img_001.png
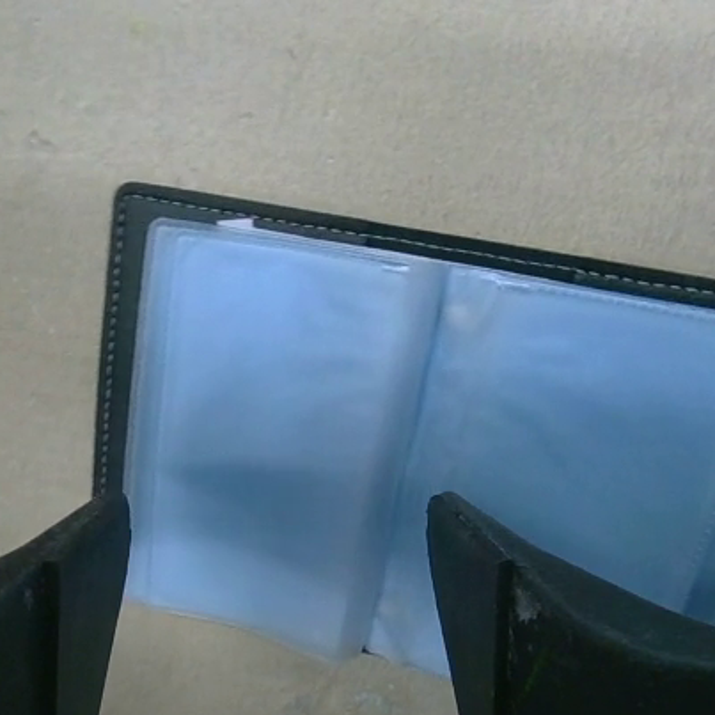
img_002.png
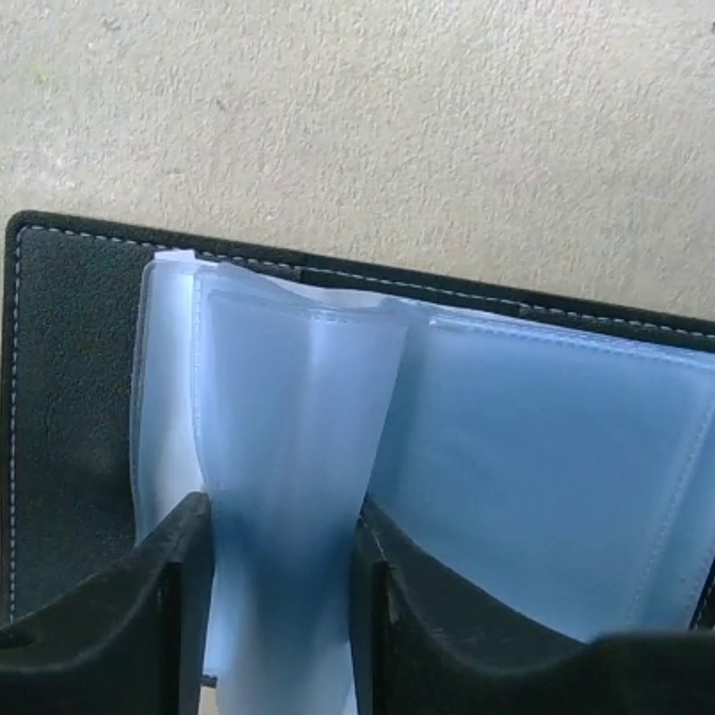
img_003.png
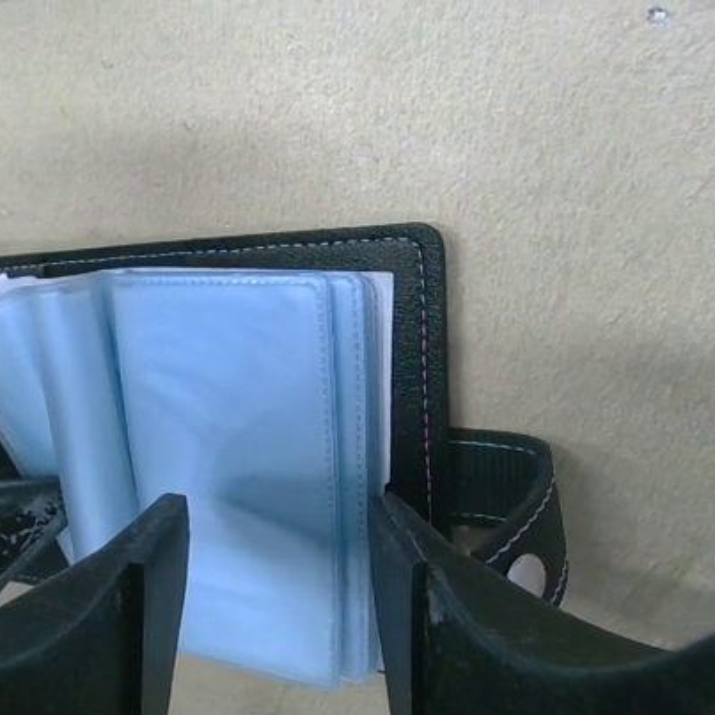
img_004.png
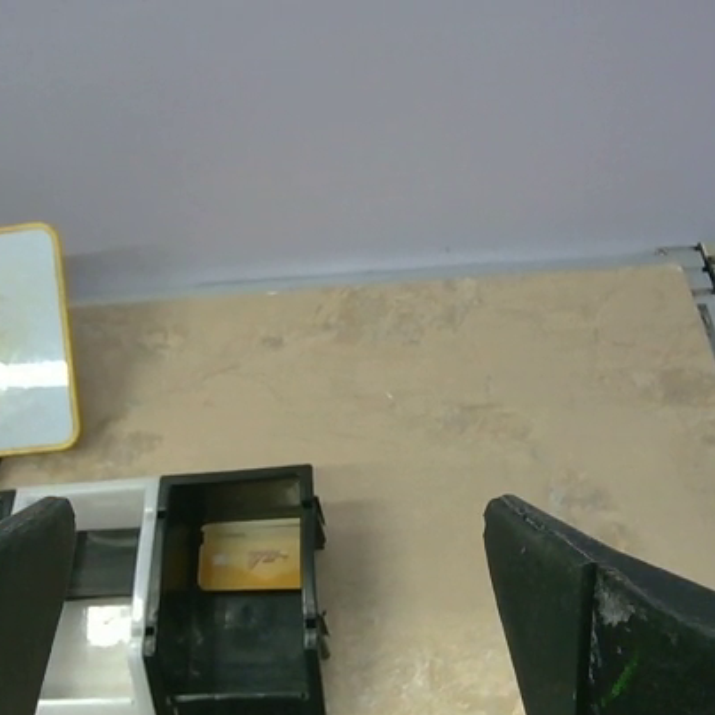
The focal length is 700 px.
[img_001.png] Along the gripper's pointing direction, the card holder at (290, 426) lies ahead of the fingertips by 0.017 metres.
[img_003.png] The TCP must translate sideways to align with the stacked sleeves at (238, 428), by 0.009 metres left.
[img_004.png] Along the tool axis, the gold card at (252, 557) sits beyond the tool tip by 0.198 metres.
